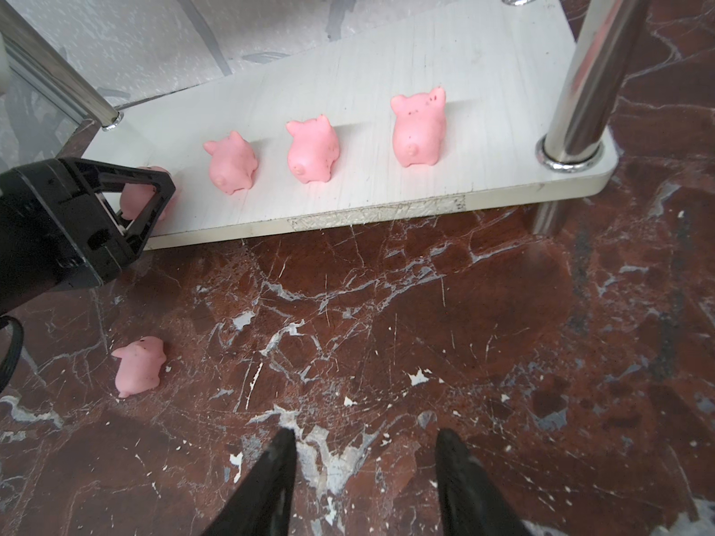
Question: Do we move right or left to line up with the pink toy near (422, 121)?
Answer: Right, I think.

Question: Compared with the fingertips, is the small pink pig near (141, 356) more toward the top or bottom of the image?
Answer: The small pink pig near (141, 356) is closer to the top edge than the fingertips.

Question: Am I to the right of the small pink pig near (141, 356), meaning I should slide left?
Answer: Yes

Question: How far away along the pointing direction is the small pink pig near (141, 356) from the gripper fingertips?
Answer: Around 135 millimeters to go.

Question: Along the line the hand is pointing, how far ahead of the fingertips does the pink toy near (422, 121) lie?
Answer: Roughly 129 millimeters ahead of the tips.

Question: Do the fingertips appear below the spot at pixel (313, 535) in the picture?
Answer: No.

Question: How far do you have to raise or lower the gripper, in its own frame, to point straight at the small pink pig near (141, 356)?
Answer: Move 86 millimeters down.

